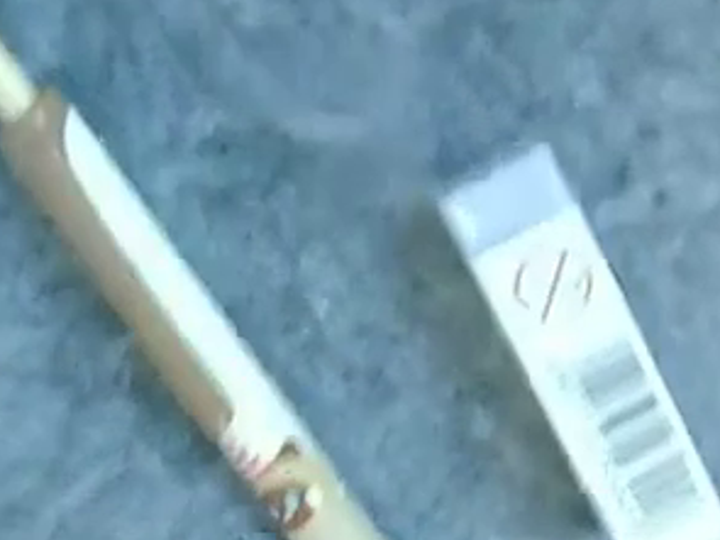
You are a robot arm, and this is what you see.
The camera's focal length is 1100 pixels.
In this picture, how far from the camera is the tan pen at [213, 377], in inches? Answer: 6 inches
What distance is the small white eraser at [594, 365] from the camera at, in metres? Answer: 0.15 metres
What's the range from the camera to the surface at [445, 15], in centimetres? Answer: 15 centimetres
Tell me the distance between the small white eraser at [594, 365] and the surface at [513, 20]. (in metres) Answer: 0.05 metres
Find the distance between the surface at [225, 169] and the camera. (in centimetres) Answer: 16 centimetres
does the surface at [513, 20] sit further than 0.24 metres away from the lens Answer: No
